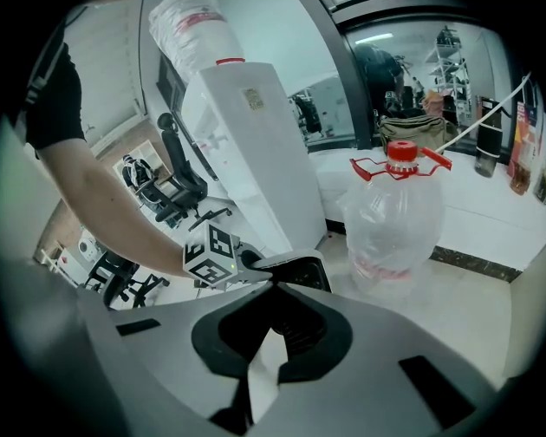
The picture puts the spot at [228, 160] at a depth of 396mm.
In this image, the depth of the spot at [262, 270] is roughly 290mm.
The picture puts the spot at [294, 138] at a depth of 433mm.
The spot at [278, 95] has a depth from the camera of 345mm.
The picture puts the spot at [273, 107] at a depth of 345mm.
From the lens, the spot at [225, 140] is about 322mm away.
